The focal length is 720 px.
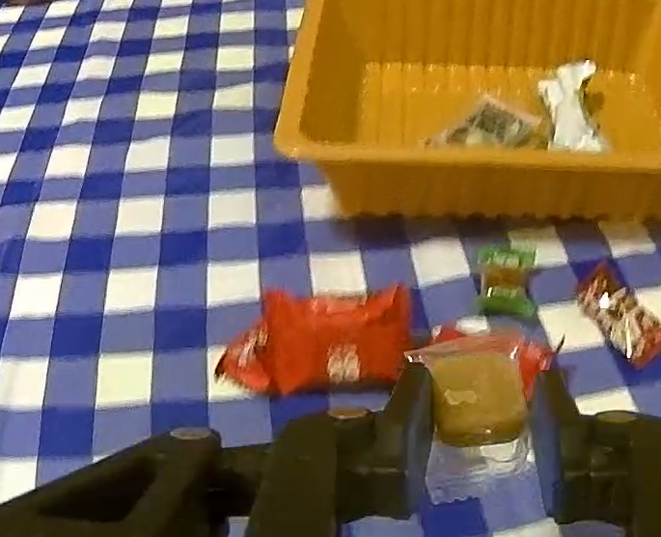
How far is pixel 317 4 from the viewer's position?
1.460 feet

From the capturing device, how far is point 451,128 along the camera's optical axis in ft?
1.357

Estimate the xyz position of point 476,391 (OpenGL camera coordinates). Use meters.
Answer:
(0.029, -0.025, -0.143)

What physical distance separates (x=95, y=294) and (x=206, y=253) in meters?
0.064

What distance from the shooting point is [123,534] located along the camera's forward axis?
73 mm

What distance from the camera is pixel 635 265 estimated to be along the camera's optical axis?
0.363 meters

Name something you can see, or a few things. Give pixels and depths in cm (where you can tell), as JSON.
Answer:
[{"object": "orange tray", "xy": [351, 52]}, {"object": "small red candy", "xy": [626, 318], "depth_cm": 32.5}, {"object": "clear-wrapped brown cake", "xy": [474, 395]}, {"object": "green candy", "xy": [508, 279], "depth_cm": 34.7}, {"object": "big red packet", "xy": [322, 337], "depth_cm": 30.9}, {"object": "white packet", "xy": [570, 105], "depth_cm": 42.3}]

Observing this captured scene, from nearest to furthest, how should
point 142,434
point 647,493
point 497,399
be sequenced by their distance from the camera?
point 647,493 → point 497,399 → point 142,434

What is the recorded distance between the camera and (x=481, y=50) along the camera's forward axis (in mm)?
491

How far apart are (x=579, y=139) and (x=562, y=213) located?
0.159ft

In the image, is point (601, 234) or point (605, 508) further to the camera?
point (601, 234)

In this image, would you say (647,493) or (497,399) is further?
(497,399)

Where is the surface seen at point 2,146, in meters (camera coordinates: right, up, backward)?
(-0.227, 0.076, -0.451)

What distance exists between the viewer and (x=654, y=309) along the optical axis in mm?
341

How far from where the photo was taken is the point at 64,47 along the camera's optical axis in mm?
535

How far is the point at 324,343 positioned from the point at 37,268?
0.177 metres

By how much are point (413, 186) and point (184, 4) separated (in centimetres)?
32.3

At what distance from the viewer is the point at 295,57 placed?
1.308ft
